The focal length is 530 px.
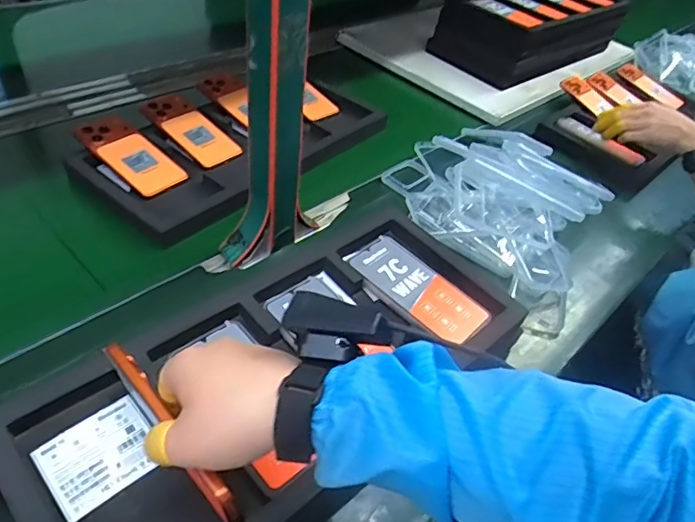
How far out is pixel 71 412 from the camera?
1.549ft

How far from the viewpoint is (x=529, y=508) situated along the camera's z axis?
281mm

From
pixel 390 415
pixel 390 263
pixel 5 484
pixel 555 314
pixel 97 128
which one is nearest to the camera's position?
pixel 390 415

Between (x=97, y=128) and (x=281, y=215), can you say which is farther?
(x=97, y=128)

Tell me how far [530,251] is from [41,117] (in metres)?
0.81

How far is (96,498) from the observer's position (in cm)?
41.7

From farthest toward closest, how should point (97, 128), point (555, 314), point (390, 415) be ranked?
1. point (97, 128)
2. point (555, 314)
3. point (390, 415)

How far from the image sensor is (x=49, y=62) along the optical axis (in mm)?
1318

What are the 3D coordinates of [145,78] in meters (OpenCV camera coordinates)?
(-0.383, -0.347, 1.013)

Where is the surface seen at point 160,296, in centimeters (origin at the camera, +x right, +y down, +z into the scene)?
(-22.7, 4.3, 65.0)

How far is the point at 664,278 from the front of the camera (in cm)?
110.6

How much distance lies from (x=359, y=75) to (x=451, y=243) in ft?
2.26

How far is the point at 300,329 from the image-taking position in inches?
13.57

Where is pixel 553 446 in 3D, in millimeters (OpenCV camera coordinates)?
(113, 102, 288)

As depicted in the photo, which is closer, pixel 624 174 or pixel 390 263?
pixel 390 263

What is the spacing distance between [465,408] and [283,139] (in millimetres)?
378

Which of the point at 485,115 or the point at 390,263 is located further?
the point at 485,115

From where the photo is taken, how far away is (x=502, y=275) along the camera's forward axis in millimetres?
732

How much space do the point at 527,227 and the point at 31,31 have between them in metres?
1.23

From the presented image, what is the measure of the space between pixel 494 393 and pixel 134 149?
66.8 cm

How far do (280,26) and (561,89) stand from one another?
0.89m

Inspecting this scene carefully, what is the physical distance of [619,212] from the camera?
3.200 ft

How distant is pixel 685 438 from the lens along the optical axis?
0.27 metres
